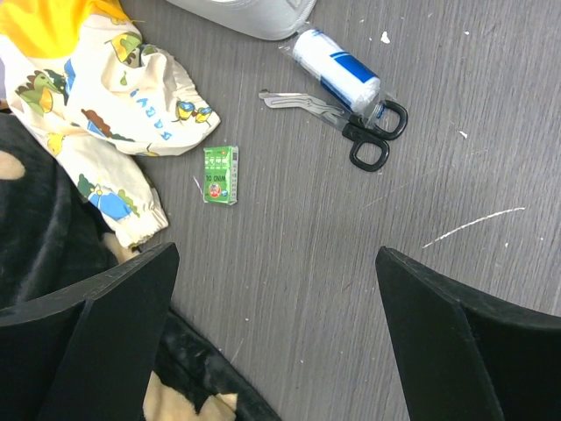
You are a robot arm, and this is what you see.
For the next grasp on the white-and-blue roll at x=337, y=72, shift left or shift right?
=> Right.
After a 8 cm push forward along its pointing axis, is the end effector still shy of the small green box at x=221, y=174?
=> Yes.
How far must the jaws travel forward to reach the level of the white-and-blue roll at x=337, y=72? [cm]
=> 18.8 cm.
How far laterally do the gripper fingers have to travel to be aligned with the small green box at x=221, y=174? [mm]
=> 60 mm to the left.
